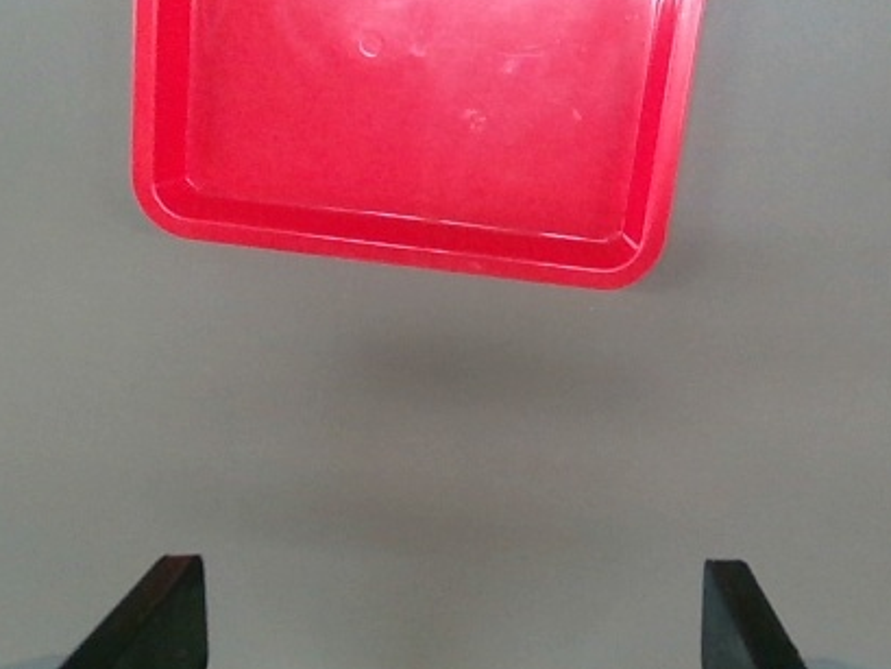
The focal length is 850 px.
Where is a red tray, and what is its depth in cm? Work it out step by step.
Position in the image: (419, 18)
Opposite edges: (135, 2), (691, 70)
Apparent size = √((691 − 135)² + (70 − 2)²) = 560 px
Physical size ≈ 33.0 cm
Distance from the camera = focal length × physical size ÷ apparent size = 850 × 33.0 ÷ 560 = 50.1 cm
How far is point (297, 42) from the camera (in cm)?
52.7
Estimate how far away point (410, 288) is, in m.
0.564
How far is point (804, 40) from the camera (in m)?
0.523
